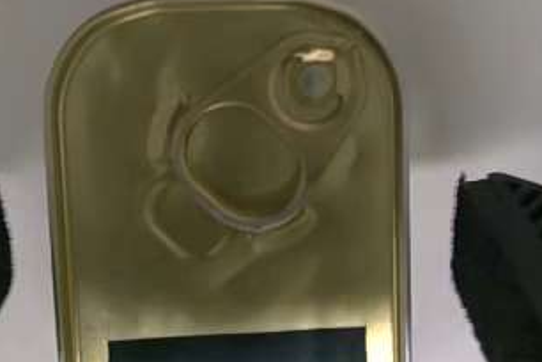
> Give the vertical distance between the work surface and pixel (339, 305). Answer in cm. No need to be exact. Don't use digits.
Six centimetres.
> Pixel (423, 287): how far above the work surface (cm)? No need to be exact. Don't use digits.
Zero centimetres.
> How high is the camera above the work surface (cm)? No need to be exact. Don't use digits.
Sixteen centimetres.
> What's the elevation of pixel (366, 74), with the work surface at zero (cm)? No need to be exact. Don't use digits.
Six centimetres.
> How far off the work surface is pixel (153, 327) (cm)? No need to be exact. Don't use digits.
Six centimetres.
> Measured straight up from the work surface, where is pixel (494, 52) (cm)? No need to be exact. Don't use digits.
Zero centimetres.
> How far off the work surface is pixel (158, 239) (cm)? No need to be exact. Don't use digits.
Six centimetres.
